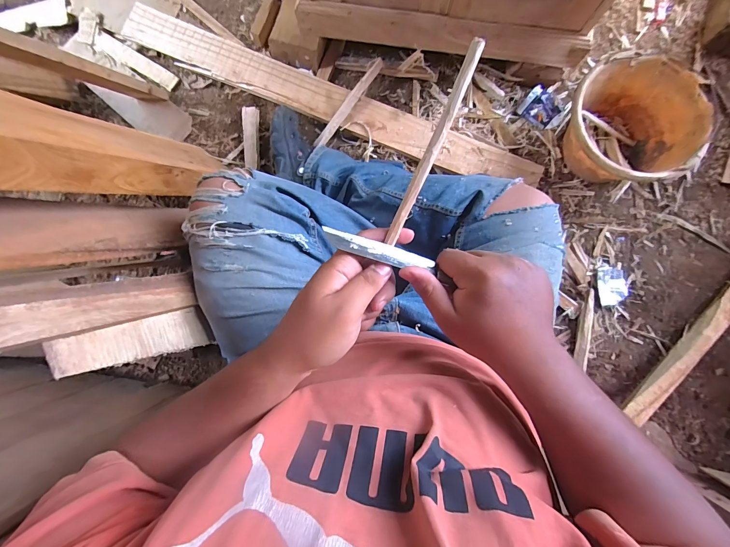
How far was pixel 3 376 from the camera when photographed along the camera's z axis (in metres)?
0.58

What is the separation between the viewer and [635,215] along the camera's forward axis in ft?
2.46

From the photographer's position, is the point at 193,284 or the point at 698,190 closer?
the point at 193,284

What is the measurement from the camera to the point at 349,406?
0.29m

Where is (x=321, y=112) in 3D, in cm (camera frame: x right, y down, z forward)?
(-10.5, -39.3, 76.8)

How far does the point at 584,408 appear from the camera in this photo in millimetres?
270

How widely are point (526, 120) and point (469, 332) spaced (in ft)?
2.36

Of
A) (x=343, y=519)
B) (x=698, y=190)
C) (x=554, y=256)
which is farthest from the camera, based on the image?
(x=698, y=190)

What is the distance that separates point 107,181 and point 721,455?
123.4 cm

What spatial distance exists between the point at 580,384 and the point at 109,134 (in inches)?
26.61

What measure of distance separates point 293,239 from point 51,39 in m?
0.94

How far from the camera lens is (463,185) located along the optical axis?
563 millimetres

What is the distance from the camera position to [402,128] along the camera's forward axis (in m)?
0.75

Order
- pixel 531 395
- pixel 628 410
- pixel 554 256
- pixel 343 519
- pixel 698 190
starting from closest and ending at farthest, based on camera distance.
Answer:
pixel 343 519, pixel 531 395, pixel 554 256, pixel 628 410, pixel 698 190

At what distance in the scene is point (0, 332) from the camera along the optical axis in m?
0.30

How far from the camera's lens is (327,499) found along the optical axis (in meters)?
0.23

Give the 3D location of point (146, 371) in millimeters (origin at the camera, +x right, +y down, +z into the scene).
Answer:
(-485, 216, 698)

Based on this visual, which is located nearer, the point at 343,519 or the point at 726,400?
the point at 343,519

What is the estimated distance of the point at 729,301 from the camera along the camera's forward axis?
67.7 cm

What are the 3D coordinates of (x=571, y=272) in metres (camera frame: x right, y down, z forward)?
(0.491, -0.003, 0.749)

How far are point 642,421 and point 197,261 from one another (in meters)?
0.85

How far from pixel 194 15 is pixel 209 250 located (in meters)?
0.74

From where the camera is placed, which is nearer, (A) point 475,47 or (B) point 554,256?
(A) point 475,47
